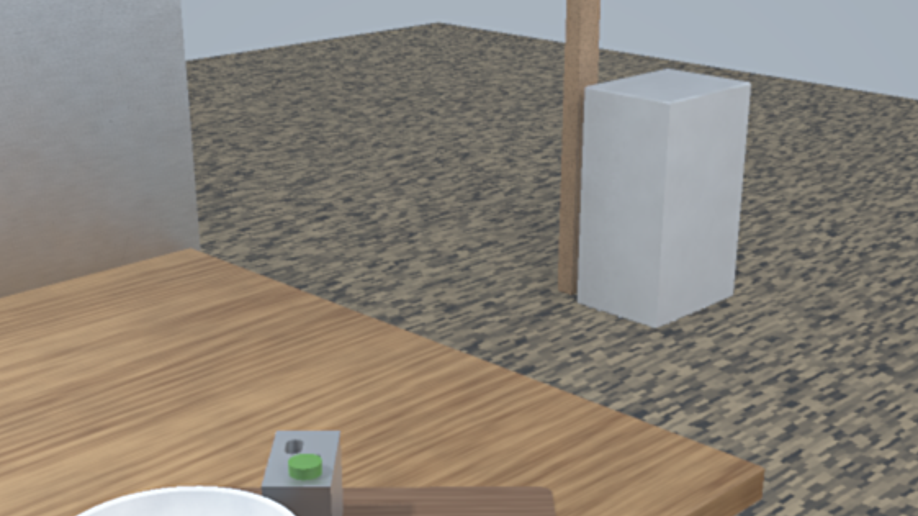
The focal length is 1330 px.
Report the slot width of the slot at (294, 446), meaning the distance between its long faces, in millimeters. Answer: 12mm.
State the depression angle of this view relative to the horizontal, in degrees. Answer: 19°.
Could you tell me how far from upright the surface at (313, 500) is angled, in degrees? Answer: 0°.
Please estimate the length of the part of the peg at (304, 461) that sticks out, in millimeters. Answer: 8mm.
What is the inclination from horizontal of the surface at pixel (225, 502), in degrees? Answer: 75°.
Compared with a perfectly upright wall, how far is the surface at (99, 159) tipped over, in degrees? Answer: 0°.
